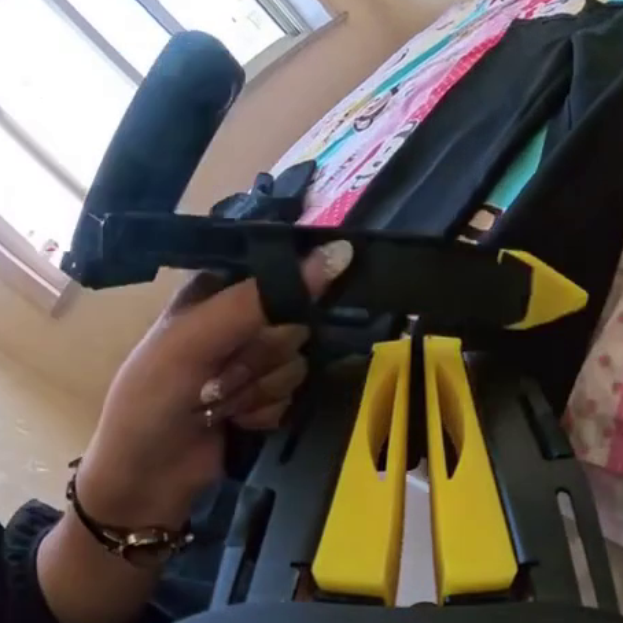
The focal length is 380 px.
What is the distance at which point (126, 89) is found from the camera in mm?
1510

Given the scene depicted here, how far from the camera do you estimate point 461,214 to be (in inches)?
14.39

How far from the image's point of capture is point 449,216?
0.38m

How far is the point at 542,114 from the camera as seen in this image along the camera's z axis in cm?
37.6

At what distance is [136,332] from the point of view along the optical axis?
163.3cm
